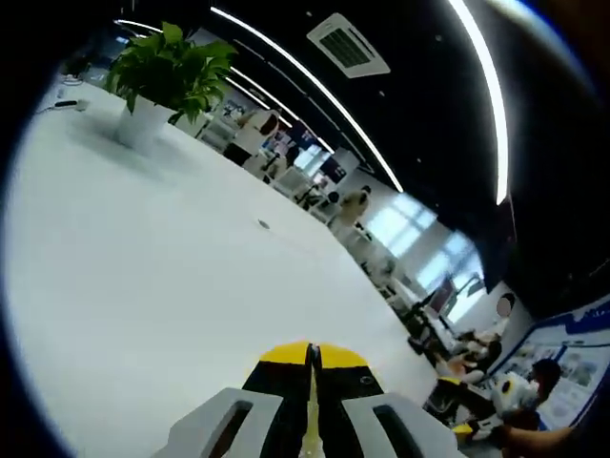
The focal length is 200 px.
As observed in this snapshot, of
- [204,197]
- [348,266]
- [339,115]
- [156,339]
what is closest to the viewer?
[156,339]

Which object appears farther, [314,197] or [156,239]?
[314,197]

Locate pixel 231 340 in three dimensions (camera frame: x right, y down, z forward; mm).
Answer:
(-97, 104, 200)

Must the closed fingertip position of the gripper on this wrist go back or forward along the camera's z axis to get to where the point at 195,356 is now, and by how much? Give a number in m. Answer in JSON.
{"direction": "forward", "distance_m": 0.026}

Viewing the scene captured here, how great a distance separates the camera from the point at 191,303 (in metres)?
0.194

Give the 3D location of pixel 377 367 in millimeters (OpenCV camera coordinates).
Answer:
(136, 259, 372)

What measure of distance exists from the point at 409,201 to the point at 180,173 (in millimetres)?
5670

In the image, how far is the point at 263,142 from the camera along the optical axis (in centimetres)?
236.7

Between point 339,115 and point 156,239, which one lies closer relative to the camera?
point 156,239

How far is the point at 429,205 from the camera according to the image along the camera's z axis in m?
4.676

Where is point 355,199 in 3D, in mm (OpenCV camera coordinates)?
(753, -924, 3640)

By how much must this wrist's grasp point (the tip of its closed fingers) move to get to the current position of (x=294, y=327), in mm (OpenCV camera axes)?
(-32, 74, 180)

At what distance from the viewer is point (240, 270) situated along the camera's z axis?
321mm

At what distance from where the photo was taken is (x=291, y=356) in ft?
0.287

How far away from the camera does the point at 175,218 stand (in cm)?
27.6

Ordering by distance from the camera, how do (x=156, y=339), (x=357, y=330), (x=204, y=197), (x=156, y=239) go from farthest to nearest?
(x=357, y=330), (x=204, y=197), (x=156, y=239), (x=156, y=339)

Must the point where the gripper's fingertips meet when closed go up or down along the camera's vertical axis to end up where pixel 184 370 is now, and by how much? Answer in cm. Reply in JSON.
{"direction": "down", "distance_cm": 5.9}

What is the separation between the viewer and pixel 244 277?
0.314 m

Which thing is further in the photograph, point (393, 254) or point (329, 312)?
point (393, 254)

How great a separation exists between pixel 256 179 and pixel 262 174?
2.155m

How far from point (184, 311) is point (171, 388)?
92 millimetres

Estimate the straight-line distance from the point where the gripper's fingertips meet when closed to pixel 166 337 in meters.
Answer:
0.144

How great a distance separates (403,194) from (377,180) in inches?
41.72

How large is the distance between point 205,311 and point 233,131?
116.92 inches

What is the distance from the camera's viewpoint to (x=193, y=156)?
0.536 m

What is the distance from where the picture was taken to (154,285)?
16.8 cm

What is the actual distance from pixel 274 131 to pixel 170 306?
105.30 inches
